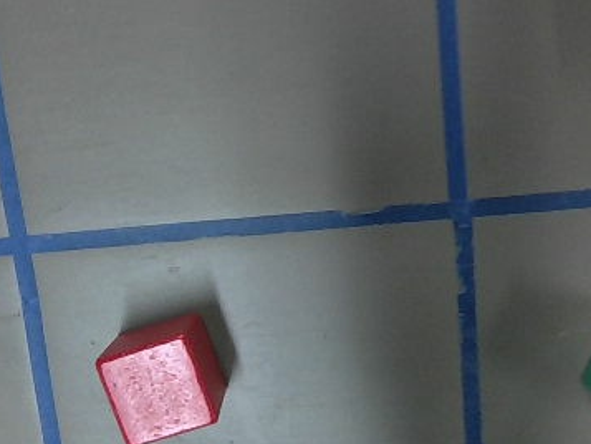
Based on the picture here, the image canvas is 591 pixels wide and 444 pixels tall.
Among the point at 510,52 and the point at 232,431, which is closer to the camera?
the point at 510,52

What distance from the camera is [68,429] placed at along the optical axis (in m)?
0.43

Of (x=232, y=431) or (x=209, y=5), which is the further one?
(x=232, y=431)

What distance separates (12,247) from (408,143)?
22.1 centimetres

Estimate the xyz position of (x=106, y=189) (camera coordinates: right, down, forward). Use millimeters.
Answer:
(-101, -17, 415)

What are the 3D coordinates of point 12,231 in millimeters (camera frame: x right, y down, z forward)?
(-154, 5, 418)

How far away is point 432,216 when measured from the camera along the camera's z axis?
1.358 feet

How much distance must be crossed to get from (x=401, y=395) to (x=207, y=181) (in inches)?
6.31

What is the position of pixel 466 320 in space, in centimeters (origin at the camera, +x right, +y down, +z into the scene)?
(9.4, 5.4, 42.1)

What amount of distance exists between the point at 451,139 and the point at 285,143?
0.09 metres

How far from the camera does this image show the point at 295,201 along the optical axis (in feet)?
1.36

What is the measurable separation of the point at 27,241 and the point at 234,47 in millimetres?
152

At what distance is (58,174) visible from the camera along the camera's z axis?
0.41m

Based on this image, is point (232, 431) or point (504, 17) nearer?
point (504, 17)

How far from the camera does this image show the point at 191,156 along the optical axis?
1.352 feet

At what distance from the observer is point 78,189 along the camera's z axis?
415 mm

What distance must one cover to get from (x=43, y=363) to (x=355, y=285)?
180 millimetres

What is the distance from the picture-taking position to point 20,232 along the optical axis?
0.42m

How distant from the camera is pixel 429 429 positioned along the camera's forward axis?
0.43 metres

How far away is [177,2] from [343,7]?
84mm

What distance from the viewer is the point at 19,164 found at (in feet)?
1.36
